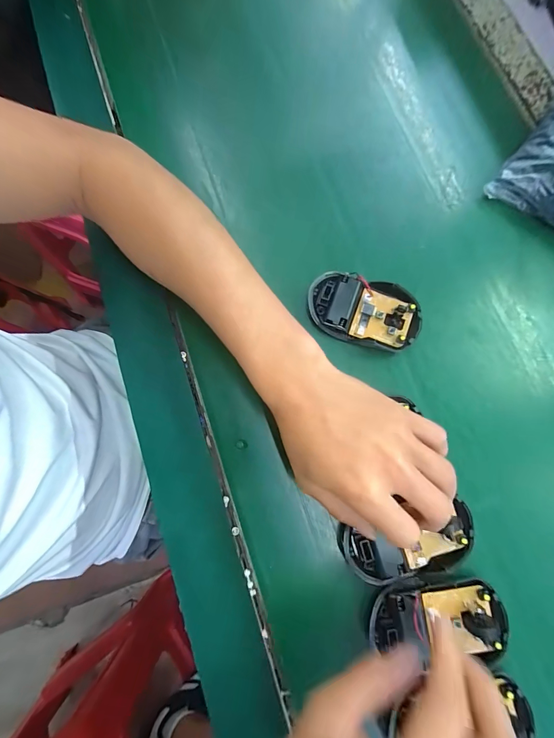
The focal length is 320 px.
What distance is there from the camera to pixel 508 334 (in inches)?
11.26

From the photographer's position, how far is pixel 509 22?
380 millimetres

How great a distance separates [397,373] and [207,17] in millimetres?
435

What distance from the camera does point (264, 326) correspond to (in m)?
0.212

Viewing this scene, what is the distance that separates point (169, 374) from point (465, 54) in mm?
470

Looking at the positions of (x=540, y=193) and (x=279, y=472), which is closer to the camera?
(x=279, y=472)

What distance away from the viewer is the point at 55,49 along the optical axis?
1.179ft

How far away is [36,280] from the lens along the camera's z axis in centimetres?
104.8

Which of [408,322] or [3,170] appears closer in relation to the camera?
[3,170]

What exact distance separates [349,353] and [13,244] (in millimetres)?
1183

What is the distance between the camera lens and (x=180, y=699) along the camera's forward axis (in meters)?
0.644

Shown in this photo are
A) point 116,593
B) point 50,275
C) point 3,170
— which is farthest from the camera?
point 50,275

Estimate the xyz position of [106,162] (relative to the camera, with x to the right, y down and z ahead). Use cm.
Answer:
(-11.6, -14.1, 21.9)

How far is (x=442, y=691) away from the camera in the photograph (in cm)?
15.4

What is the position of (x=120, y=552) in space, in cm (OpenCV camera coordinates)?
(-19.6, 23.0, 40.2)

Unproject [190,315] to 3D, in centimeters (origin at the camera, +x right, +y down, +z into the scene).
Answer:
(-7.4, -4.5, 27.4)

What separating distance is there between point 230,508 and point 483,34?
572 mm

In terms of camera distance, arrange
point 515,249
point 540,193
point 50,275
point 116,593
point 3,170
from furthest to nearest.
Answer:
point 50,275 > point 116,593 > point 515,249 > point 540,193 > point 3,170

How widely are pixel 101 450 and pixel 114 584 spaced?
81.3 cm

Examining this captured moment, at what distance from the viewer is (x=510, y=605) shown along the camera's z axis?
0.808 feet

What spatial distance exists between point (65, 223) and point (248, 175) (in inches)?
15.84

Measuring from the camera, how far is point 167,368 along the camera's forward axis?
280 millimetres

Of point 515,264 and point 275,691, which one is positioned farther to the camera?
point 515,264
